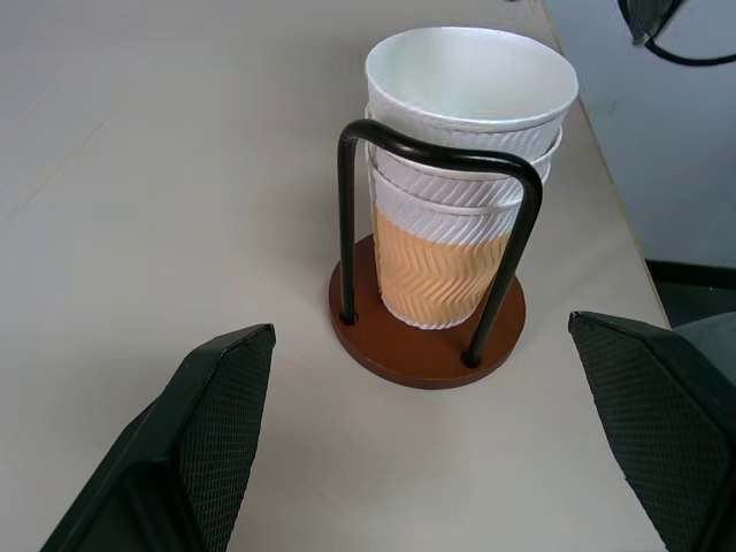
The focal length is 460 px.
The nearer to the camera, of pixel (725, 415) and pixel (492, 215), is pixel (725, 415).
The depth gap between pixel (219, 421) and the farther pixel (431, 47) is 10.2 cm.
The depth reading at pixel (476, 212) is 15.8 cm.
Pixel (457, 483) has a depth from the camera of 19.2 cm.
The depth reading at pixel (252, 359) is 9.0 cm.
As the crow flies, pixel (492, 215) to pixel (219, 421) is 12.1 cm.
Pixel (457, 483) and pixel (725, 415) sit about 14.8 cm from each other.
